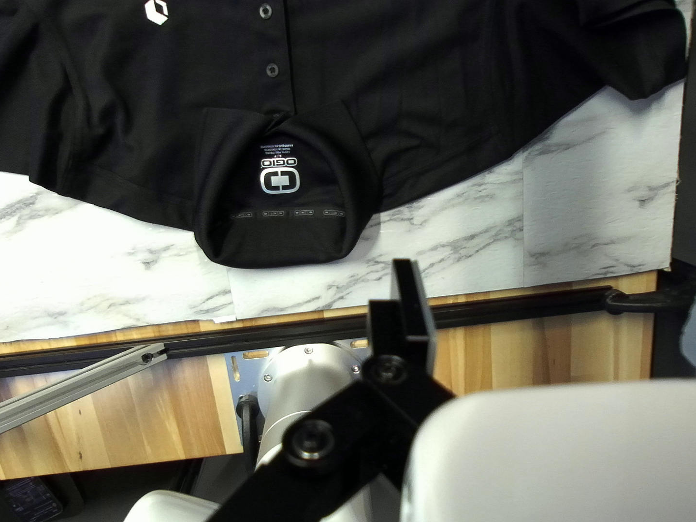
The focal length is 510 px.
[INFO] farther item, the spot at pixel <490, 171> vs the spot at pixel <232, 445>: spot at pixel <232, 445>
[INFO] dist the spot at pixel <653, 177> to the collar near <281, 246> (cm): 37.6
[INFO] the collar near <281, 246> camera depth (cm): 50.3
